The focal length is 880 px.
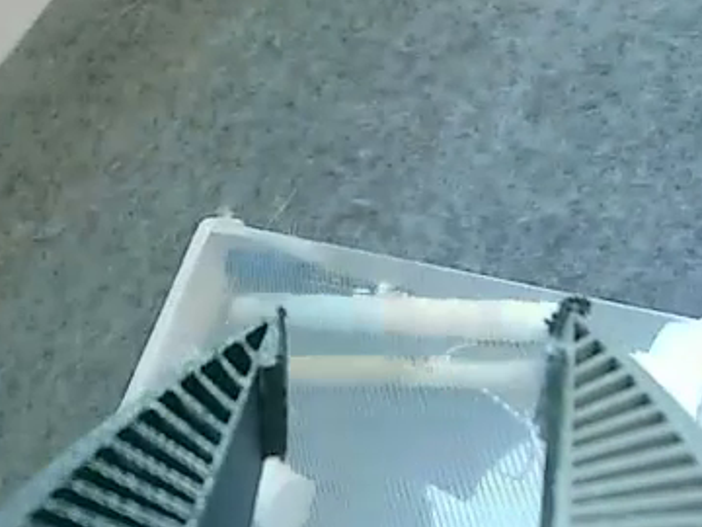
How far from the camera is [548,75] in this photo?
1.147 feet

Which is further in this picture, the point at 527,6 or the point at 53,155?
the point at 53,155

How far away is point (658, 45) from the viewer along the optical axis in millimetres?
337

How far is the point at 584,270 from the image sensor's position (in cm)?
31.4

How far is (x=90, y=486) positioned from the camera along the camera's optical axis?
0.311ft

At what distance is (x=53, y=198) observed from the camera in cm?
42.4

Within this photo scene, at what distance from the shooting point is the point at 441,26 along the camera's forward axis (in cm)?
37.9

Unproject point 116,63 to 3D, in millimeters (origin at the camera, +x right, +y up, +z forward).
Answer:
(-121, 103, 445)

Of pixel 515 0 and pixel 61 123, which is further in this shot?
pixel 61 123

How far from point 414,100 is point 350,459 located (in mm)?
149

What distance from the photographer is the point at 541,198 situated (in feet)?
1.08

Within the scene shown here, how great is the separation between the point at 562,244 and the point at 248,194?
0.451ft

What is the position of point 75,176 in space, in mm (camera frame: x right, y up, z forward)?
(-135, 42, 424)

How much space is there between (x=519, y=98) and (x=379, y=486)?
159 mm

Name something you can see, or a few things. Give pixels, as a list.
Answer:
- pale stick (420, 319)

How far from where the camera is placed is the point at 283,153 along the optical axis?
1.257 ft

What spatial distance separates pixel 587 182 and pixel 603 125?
2.4 cm
